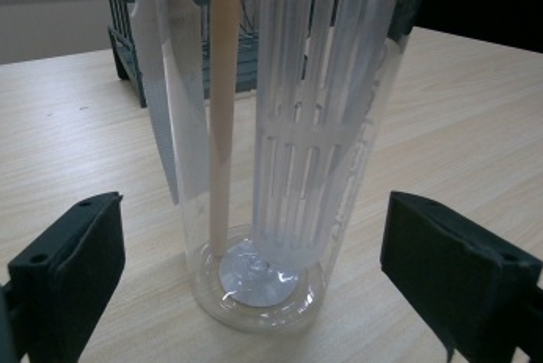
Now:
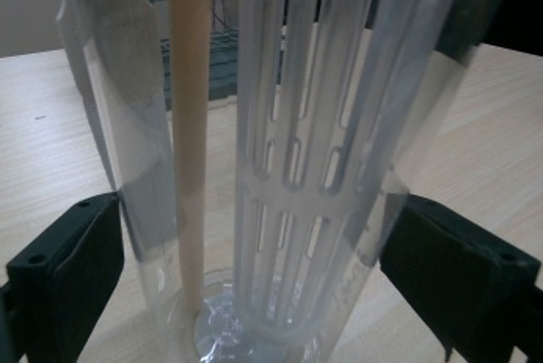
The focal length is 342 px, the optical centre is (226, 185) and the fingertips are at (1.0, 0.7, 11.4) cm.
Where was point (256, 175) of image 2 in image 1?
[270, 119]
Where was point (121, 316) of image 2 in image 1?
[159, 258]
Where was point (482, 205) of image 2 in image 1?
[476, 184]
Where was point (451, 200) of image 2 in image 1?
[448, 179]
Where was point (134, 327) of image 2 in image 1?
[169, 267]
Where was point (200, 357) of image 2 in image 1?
[223, 289]
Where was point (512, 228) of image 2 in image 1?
[501, 203]
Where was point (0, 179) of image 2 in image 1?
[52, 157]
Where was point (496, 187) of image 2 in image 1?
[492, 170]
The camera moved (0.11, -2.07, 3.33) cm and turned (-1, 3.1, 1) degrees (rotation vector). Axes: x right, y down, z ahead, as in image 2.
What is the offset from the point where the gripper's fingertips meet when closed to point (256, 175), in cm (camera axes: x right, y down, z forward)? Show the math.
Same point in image 1: (270, 119)
Lens distortion: small
Corrected for the turn = (270, 119) rotated by (1, -3.1, -1) degrees = (250, 113)
Disparity in y = 113 - 175 = -62 px
Pixels from centre = 113 - 185 = -72 px
Depth = (focal length * move down - pixels from centre * move ahead) / disparity = (342 * (-2.07) - (-72) * 3.33) / (-62) = (-707.94 - (-239.76)) / (-62) = -468.18 / (-62) = 7.6 cm
Right of the camera = (x - centre x) * depth / focal length = (256 - 226) * 7.6 / 342 = 0.7 cm
Down from the camera = (y - centre y) * depth / focal length = (175 - 185) * 7.6 / 342 = -0.2 cm
From the fingertips = (right, down, depth) - fingertips = (0.7, -0.2, 7.6) - (1.0, 0.7, 11.4) = (-0.3, -0.9, -3.8) cm
Between the fingers? no
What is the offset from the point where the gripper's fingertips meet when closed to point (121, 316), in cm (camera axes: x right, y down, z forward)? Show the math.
Same point in image 1: (159, 258)
Lens distortion: small
Corrected for the turn = (159, 258) rotated by (1, -3.1, -1) degrees = (141, 254)
Disparity in y = 254 - 316 = -62 px
Pixels from centre = 254 - 185 = 69 px
Depth = (focal length * move down - pixels from centre * move ahead) / disparity = (342 * (-2.07) - 69 * 3.33) / (-62) = (-707.94 - 229.77) / (-62) = -937.71 / (-62) = 15.1 cm
Right of the camera = (x - centre x) * depth / focal length = (121 - 226) * 15.1 / 342 = -4.6 cm
Down from the camera = (y - centre y) * depth / focal length = (316 - 185) * 15.1 / 342 = 5.8 cm
From the fingertips = (right, down, depth) - fingertips = (-4.6, 5.8, 15.1) - (1.0, 0.7, 11.4) = (-5.6, 5.1, 3.7) cm
Between the fingers? no
